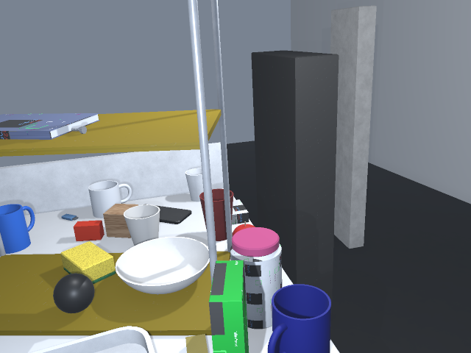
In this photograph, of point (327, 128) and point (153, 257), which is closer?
point (153, 257)

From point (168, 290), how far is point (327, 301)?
0.275 m

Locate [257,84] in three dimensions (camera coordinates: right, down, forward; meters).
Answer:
(0.114, -0.487, 2.190)

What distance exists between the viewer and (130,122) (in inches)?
28.12

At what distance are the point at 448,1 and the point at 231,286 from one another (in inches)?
138.88

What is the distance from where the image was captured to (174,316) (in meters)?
0.695

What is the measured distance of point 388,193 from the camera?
363.7cm

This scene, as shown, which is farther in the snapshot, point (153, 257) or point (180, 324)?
point (153, 257)

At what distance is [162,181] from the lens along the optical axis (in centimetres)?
133.3

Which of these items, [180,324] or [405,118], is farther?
[405,118]

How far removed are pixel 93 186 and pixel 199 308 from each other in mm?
581

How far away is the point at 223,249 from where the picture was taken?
0.922m

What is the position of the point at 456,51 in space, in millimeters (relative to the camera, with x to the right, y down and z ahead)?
(1716, -973, 3222)

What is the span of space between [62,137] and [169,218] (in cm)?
48.8

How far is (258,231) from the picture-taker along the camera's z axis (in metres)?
0.673

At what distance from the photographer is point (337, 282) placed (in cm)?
241.0

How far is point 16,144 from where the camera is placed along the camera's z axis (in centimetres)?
60.2

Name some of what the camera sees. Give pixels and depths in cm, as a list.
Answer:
- jar [259, 271]: 62.8 cm
